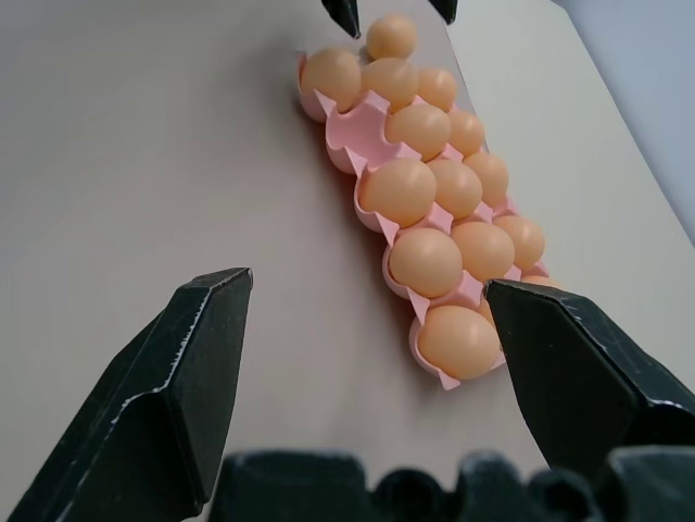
What's the depth of the spot at pixel (480, 209) in this frame? A rough figure will do.
Around 29 cm
Compute the depth of the spot at pixel (408, 273) in camera coordinates. A rough figure will do.
Around 24 cm
depth check: the spot at pixel (178, 362) vs the spot at pixel (230, 335), which is farther
The spot at pixel (230, 335)
Using depth, how far is the spot at pixel (178, 362) from the spot at pixel (218, 273)? A rough figure will do.
Around 4 cm
Less than 16 cm from the camera: is that where the spot at pixel (444, 278) is? Answer yes or no.
No
How far from the camera would you say the spot at pixel (218, 273) is? A rough figure will do.
Around 10 cm
